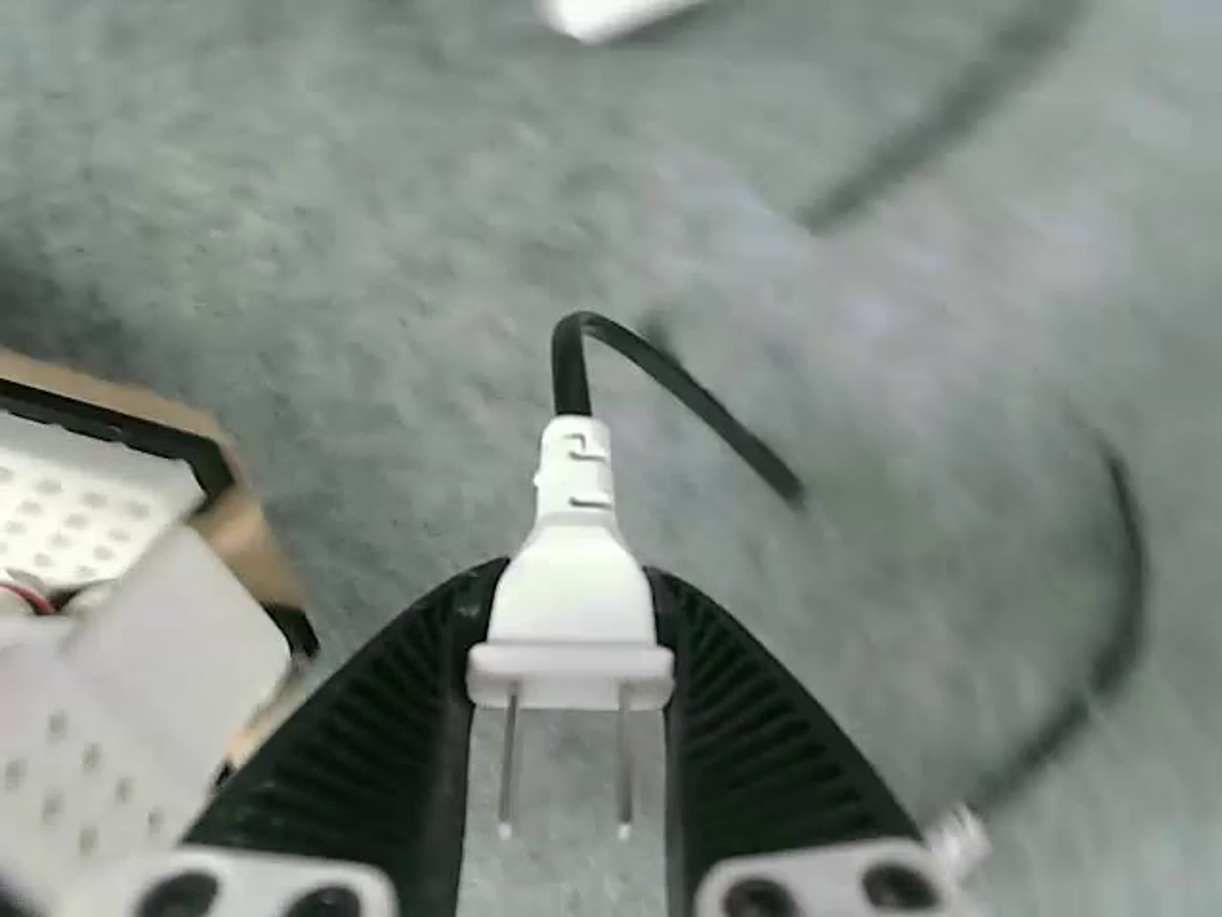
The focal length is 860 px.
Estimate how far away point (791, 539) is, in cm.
21.2
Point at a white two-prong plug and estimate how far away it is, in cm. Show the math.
Pixel: (569, 644)
Edges: (489, 625), (653, 625)
Apparent size = 653 - 489 = 164 px
Actual size: about 2.1 cm
Depth = focal length * actual size / apparent size = 860 * 2.1 / 164 = 11.0 cm
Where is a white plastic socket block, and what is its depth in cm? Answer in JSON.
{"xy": [86, 501], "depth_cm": 20.2}
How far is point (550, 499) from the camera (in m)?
0.117
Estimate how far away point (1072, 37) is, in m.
0.160
